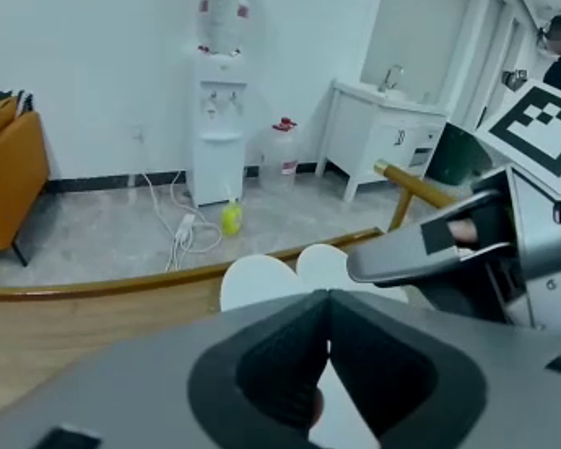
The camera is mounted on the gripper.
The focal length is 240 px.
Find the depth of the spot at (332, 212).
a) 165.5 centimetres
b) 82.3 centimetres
a)
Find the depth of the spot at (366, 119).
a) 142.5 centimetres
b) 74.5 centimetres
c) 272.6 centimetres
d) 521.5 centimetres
a)
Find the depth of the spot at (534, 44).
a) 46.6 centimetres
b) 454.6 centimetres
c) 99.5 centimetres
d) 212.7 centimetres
d)
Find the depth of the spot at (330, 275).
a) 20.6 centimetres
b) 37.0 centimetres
b)
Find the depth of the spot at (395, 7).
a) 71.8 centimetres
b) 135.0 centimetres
b)
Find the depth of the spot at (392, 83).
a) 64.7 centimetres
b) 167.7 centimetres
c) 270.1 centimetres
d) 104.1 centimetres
b)
